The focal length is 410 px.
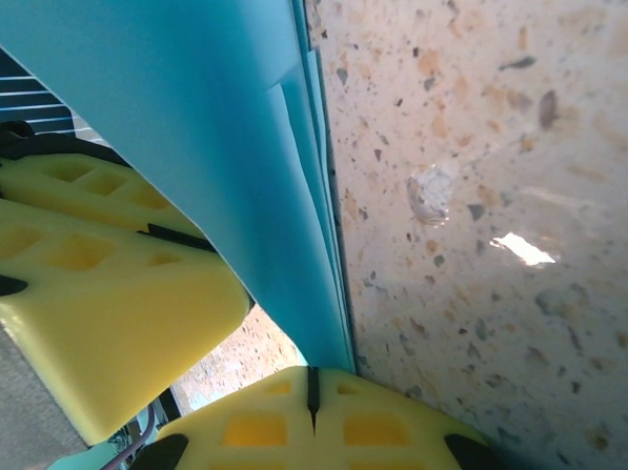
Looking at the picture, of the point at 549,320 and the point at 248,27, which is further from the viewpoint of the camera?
the point at 248,27

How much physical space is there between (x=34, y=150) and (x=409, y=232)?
0.095m

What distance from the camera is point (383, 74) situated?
0.202ft

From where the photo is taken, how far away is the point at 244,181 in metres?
0.084

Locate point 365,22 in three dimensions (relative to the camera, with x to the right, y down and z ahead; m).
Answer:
(0.008, -0.032, 0.062)

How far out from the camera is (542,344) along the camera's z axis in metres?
0.051

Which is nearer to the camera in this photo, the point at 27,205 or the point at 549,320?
the point at 549,320

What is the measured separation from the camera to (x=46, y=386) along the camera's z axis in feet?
0.223

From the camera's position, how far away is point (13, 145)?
0.102 meters

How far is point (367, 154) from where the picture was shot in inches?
2.71

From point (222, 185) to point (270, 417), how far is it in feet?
0.147

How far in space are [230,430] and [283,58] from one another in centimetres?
6.6

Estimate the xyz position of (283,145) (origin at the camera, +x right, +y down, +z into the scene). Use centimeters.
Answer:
(-0.6, -1.7, 8.0)

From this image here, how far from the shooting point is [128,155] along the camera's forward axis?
77 millimetres

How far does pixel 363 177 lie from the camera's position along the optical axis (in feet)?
0.234

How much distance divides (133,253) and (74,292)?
0.044ft

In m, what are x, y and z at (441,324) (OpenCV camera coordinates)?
(0.020, 0.014, 0.064)

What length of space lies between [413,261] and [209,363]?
0.160 m

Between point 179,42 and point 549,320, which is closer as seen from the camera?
point 549,320

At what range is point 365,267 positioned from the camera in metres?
0.077
